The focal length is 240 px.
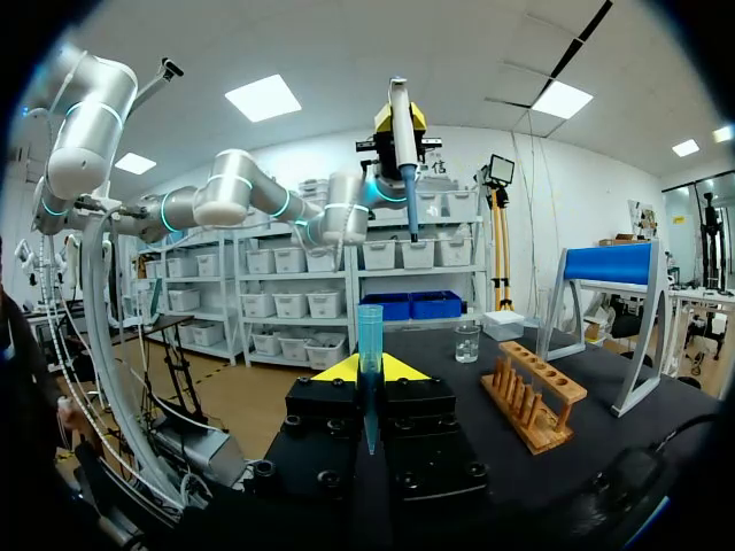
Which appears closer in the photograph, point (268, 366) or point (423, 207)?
point (423, 207)

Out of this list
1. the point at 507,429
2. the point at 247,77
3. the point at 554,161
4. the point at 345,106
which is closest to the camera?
the point at 507,429

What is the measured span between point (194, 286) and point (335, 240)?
326.2 centimetres

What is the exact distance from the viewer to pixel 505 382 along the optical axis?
0.337m

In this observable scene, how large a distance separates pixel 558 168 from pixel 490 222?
5.951 ft

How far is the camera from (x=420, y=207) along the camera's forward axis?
6.576 feet

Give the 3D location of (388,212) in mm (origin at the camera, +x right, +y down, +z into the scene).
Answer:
(137, -464, 2003)

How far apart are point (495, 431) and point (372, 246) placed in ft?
5.711

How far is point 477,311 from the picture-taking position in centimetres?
204.2

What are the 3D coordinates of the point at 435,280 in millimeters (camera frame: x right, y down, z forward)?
(665, 132, 2486)

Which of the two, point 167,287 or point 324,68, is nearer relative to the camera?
point 324,68

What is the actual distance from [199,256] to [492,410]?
2832 mm

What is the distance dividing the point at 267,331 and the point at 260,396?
90.1cm

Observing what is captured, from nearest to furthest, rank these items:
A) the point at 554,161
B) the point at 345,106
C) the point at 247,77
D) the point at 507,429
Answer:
1. the point at 507,429
2. the point at 247,77
3. the point at 345,106
4. the point at 554,161

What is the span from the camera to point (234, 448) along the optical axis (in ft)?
2.319

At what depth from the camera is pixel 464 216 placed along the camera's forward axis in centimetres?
194.3

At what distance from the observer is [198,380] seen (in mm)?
1661

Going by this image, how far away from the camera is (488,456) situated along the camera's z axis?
0.216 metres

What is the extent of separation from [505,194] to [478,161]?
0.781 metres

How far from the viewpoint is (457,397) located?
0.385 meters

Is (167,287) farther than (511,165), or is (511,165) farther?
(167,287)

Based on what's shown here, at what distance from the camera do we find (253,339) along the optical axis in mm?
2223

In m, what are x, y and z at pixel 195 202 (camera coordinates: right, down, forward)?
(-0.424, -0.157, 0.453)
